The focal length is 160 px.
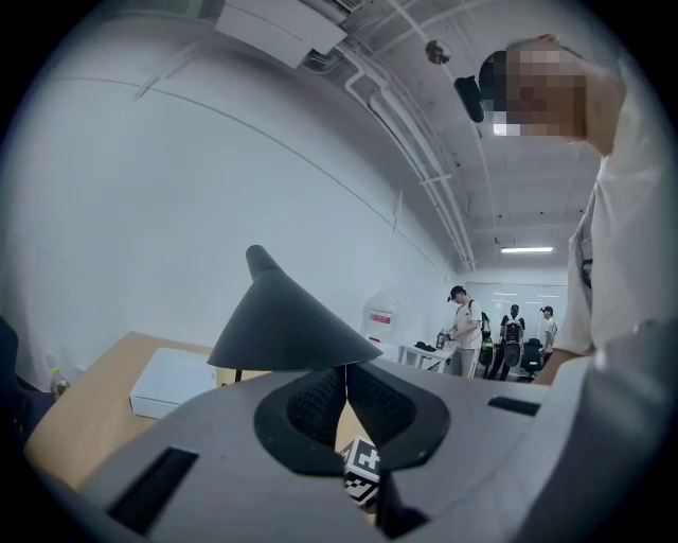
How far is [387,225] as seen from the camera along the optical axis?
1744 millimetres

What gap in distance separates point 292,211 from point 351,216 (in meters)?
0.552

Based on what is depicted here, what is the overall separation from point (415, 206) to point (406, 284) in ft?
4.168

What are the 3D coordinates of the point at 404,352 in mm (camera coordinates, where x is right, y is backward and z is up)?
(850, -1914, -1063)

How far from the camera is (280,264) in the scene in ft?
3.255

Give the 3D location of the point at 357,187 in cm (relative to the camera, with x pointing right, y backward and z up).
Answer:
(17.0, -144.4, 83.4)

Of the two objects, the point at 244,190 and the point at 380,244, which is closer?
the point at 244,190

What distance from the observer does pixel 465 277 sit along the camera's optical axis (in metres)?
3.910

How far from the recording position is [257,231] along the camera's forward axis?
0.897 metres

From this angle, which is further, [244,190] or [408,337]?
[408,337]

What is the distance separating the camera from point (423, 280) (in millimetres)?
2384

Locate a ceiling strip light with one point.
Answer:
[528,249]

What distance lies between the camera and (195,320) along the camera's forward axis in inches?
26.27

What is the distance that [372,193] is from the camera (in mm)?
1584

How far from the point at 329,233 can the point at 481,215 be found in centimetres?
408.9

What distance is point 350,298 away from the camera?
1375 mm

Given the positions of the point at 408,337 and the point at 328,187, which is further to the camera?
the point at 408,337

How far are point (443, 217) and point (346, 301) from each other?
208.8cm
